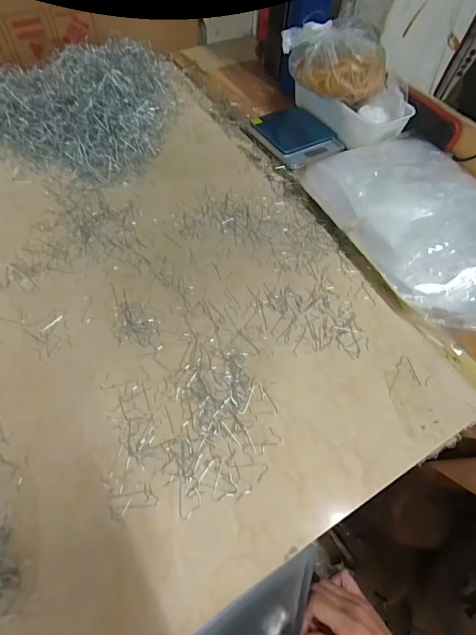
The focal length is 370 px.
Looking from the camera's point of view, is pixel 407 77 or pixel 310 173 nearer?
pixel 310 173

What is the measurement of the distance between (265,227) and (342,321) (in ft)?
0.533

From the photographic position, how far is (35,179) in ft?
1.661

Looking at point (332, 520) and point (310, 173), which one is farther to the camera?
point (310, 173)

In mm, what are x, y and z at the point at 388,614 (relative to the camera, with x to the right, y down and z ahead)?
(336, 664, 821)

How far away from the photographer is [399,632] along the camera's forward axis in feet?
2.617

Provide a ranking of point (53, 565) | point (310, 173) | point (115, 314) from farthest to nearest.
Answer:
point (310, 173)
point (115, 314)
point (53, 565)

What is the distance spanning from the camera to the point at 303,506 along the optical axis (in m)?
0.309

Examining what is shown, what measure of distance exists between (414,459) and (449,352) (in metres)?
0.128

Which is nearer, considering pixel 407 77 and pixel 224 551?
pixel 224 551

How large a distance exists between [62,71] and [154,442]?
0.535 metres

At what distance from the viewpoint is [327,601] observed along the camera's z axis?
0.355 m

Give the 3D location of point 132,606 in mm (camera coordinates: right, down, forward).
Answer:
(-76, 208, 264)

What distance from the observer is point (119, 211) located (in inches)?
18.94

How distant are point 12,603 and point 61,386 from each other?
0.539 feet

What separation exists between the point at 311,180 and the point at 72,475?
0.436 metres

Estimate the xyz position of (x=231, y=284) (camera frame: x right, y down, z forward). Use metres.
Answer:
(-0.008, -0.038, 0.427)

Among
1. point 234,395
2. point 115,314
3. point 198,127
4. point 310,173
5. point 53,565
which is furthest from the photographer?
point 198,127

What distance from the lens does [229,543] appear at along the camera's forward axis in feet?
0.958

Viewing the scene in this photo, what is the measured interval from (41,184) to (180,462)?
0.419m

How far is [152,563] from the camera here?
11.01 inches

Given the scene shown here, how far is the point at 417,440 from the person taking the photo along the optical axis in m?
0.344

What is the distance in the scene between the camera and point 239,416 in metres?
0.344
